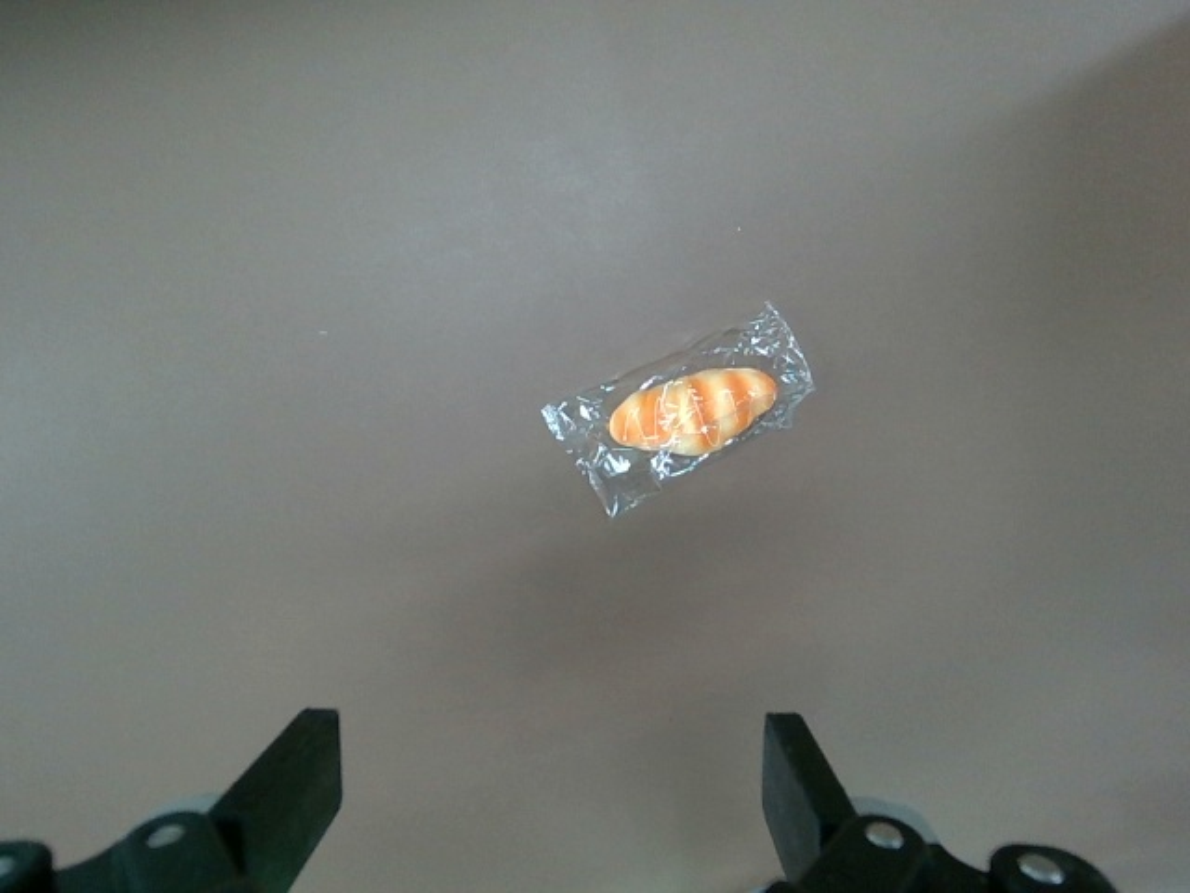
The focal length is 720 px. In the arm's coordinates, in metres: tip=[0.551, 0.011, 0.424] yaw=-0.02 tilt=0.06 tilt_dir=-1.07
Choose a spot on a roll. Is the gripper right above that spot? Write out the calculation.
Roll: pixel (687, 412)
Where the gripper would land: (566, 407)
Error right in the picture ≈ 0.094 m
Error up in the picture ≈ -0.001 m
Picture right, in the arm's axes = (cos(yaw), sin(yaw)) = (cos(-0.02), sin(-0.02)) = (1.000, -0.020)
Picture up, in the arm's axes = (-sin(yaw), cos(yaw)) = (0.020, 1.000)
Move = error right * picture right + error up * picture up = 0.094 * (1.000, -0.020) + (-0.001) * (0.020, 1.000) = (0.094, -0.003) m
New position = tip + move = (0.551, 0.011) + (0.094, -0.003) = (0.645, 0.008) m
Length of the move = sqrt(0.094^2 + (-0.003)^2) = 0.094 m
Lined up (within 0.02 m)? 0.094 >= 0.02, so no
